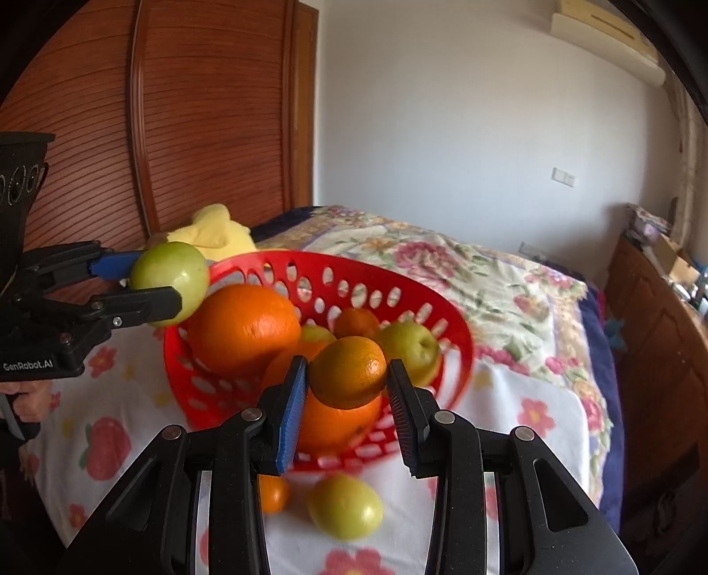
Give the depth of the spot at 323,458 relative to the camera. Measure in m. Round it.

0.14 m

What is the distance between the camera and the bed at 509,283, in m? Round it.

0.96 m

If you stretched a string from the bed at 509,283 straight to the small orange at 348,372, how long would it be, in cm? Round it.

108 cm

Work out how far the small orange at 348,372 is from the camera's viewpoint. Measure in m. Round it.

0.10 m

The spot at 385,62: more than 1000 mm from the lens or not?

Yes

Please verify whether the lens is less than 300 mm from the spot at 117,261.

Yes

